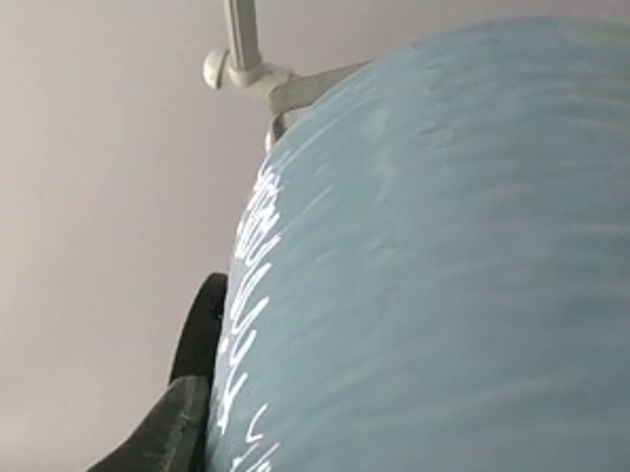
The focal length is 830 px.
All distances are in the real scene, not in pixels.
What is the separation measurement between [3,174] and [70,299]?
0.478 feet

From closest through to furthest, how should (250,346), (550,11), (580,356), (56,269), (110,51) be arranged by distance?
(580,356) < (250,346) < (550,11) < (110,51) < (56,269)

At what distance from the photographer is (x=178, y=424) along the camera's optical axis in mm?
113

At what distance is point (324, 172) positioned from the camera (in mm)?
120

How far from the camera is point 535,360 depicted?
82mm

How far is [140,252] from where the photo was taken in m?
0.830

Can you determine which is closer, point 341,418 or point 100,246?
point 341,418

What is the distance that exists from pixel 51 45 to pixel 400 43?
0.327 meters

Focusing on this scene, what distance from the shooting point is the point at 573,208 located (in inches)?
3.86

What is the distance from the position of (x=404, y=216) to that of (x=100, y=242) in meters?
0.767

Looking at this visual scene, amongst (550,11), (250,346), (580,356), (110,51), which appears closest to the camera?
(580,356)

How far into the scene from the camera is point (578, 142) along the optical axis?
0.106m

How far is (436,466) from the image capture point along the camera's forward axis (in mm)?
76

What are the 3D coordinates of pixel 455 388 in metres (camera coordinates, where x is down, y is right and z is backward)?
(0.015, 0.014, -0.082)

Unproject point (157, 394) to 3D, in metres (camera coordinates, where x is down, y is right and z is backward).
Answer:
(0.170, -0.169, -0.873)

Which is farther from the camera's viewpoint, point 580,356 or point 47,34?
point 47,34

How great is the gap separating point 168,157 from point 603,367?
741 millimetres

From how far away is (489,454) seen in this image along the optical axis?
0.248ft

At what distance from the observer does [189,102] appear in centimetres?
77.8

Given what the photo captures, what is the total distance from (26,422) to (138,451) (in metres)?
0.889

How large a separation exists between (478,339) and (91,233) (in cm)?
78.7

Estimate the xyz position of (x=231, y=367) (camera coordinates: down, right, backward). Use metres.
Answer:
(0.018, -0.011, -0.110)

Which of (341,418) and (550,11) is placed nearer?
(341,418)
